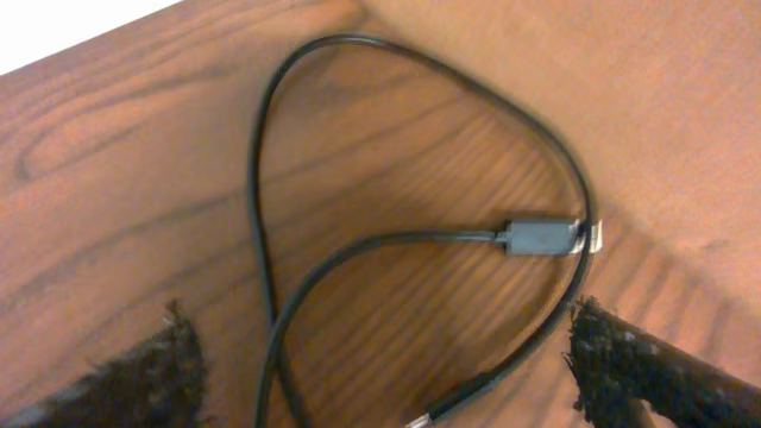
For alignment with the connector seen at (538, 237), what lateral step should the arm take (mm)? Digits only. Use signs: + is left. -66
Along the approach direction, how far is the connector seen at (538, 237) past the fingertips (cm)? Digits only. 6.9
